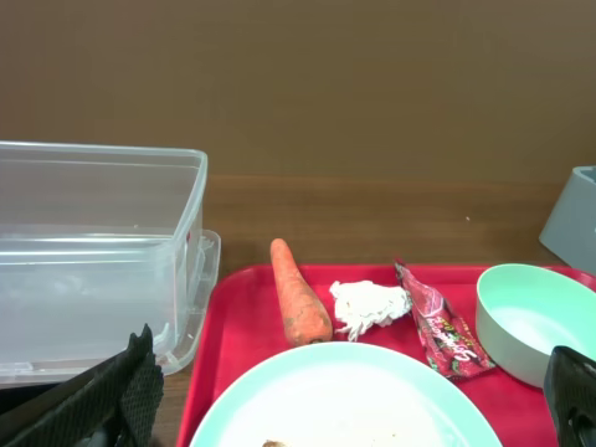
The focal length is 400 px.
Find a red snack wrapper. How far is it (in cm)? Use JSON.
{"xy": [458, 359], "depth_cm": 32.3}
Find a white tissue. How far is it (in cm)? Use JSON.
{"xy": [370, 303], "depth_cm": 33.8}
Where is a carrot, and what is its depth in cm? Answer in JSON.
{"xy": [304, 314], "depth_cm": 31.3}
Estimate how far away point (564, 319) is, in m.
0.369
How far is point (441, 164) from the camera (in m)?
0.672
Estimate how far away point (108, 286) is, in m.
0.250
